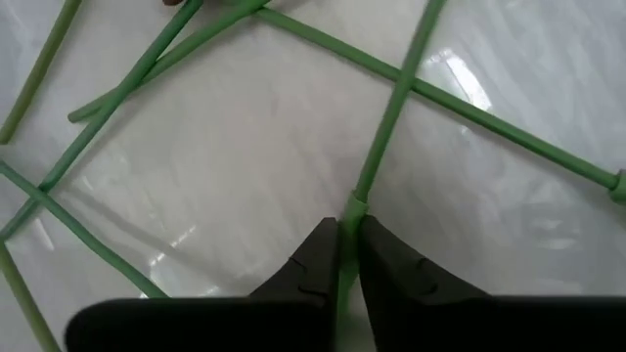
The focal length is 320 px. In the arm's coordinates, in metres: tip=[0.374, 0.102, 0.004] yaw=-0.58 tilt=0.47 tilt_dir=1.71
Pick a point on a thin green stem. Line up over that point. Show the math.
Thin green stem: pixel (362, 197)
Where the gripper would land: (353, 228)
Offset right in the image ≈ 0.005 m
Offset up in the image ≈ 0.011 m
Image right, in the arm's axes = (cos(yaw), sin(yaw)) = (cos(-0.58), sin(-0.58)) = (0.836, -0.548)
Image up, in the arm's axes = (-sin(yaw), cos(yaw)) = (0.548, 0.836)
Move = offset right · image right + offset up · image up = 0.005 · (0.836, -0.548) + 0.011 · (0.548, 0.836) = (0.010, 0.006) m
Target = tip + move = (0.374, 0.102) + (0.010, 0.006) = (0.384, 0.108) m
Length of the move = √(0.010² + 0.006²) = 0.012 m
Lined up to begin with (within 0.02 m)? 0.012 < 0.02, so yes
